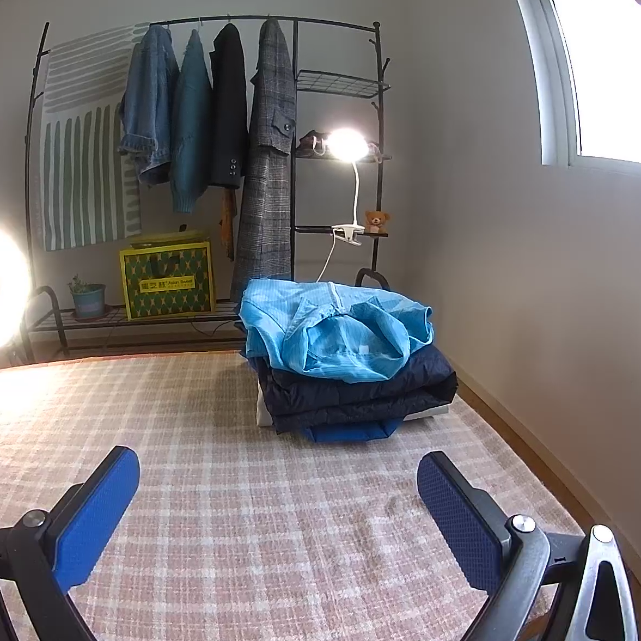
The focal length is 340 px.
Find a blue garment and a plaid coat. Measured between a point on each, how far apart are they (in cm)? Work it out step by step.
Blue garment: pixel (353, 334), depth ≈ 46.7 cm
Plaid coat: pixel (266, 209), depth ≈ 95.7 cm
Difference in the image plane ≈ 42.8 cm
Depth difference = 95.7 − 46.7 = 49.0 cm
Straight-line distance = √(difference in the image plane² + depth difference²) = √(42.8² + 49.0²) = 65.1 cm
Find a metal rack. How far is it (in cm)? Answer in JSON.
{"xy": [60, 319], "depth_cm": 124.7}
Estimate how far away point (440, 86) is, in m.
1.046
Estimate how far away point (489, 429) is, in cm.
48.6
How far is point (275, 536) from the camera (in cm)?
31.9
